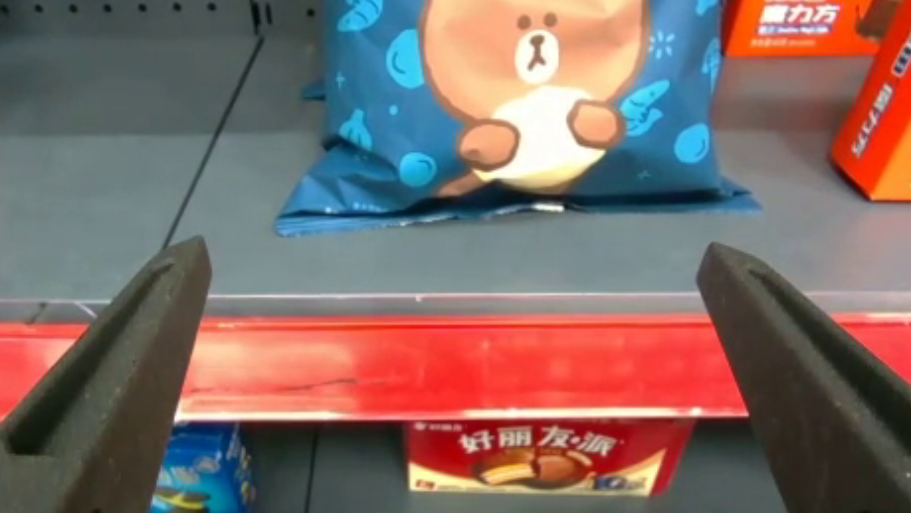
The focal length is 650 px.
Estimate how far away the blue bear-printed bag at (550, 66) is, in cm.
25.4
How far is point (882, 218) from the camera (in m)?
0.272
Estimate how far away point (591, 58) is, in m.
0.237
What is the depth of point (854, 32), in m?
0.396
